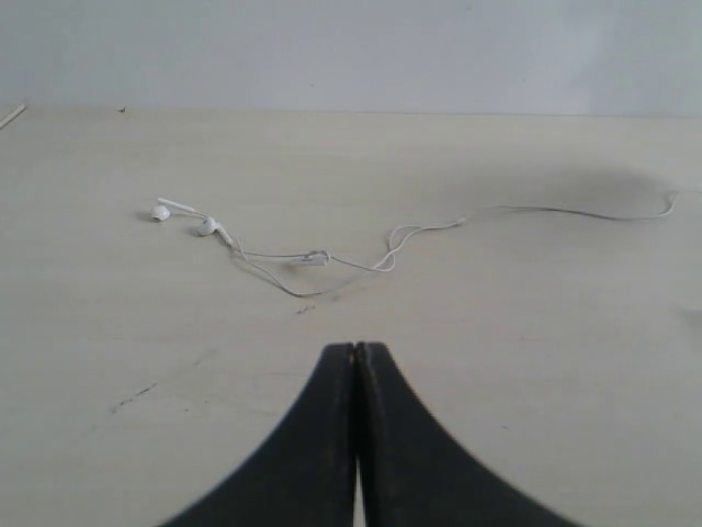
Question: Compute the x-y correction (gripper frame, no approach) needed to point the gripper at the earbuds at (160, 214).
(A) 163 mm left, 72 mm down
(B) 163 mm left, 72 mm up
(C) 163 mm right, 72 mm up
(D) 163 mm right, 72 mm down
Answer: (A)

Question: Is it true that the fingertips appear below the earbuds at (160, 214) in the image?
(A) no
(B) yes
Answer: (B)

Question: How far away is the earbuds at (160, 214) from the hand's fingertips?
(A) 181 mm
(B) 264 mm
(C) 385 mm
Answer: (C)

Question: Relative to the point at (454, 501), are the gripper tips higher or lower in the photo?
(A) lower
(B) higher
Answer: (B)

